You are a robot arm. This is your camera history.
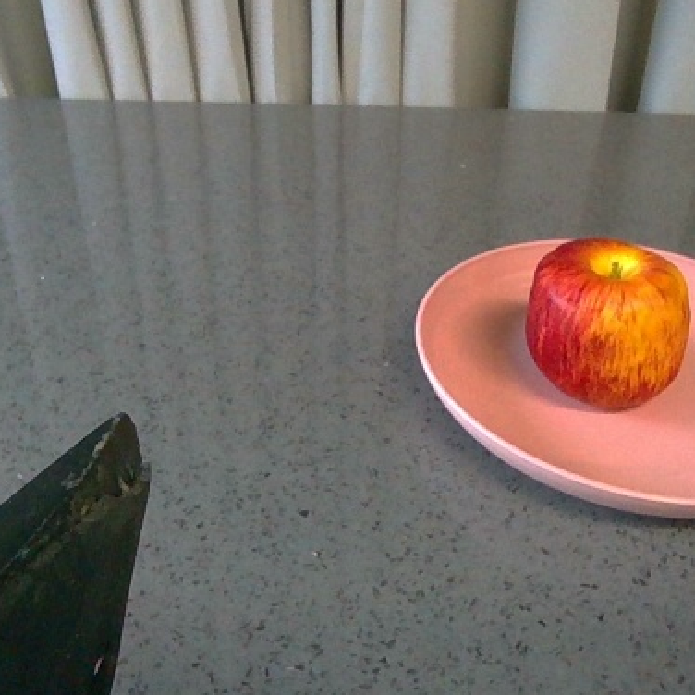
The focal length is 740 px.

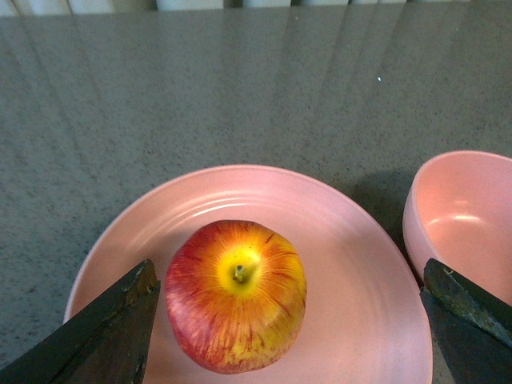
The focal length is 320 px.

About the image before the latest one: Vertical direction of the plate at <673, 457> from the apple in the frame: down
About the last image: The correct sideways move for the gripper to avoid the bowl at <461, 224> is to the left.
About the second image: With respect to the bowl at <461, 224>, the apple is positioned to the left in the frame.
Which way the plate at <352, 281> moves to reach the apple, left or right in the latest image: left.
